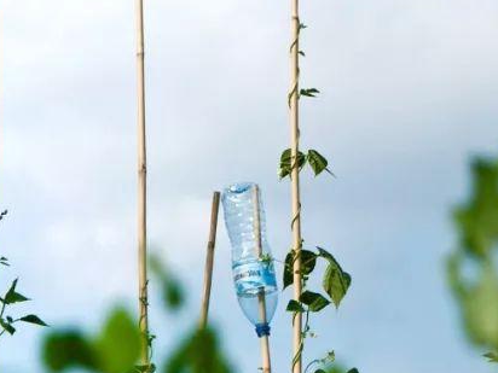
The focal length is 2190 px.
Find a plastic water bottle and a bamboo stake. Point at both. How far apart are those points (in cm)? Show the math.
Plastic water bottle: pixel (250, 255), depth: about 452.8 cm
Bamboo stake: pixel (295, 248), depth: about 424.6 cm
Gap in the image plane: about 12.4 cm
Depth gap = 452.8 - 424.6 = 28.2 cm
Straight-line distance = sqrt(gap in the image plane^2 + depth gap^2) = sqrt(12.4^2 + 28.2^2) = 30.8 cm
